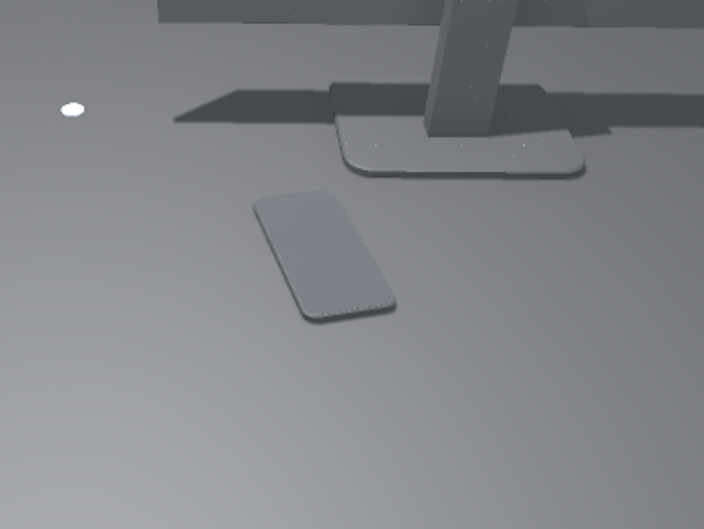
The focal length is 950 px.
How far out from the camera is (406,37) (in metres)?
1.082

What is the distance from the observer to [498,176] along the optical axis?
87.6 cm

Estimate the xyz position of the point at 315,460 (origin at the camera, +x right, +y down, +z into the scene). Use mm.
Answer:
(-24, 124, 611)

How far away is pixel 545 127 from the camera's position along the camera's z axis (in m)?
0.938

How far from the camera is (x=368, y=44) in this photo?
1060 millimetres

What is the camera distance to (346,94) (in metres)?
0.951

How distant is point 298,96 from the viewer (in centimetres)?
96.0

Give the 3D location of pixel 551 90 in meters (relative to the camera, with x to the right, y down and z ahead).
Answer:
(0.203, -0.180, 1.015)

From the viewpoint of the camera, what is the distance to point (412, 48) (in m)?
1.062

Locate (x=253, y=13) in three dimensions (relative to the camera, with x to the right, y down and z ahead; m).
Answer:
(-0.086, -0.221, 0.827)

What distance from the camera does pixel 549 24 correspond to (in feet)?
2.871

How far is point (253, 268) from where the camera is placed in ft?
2.451
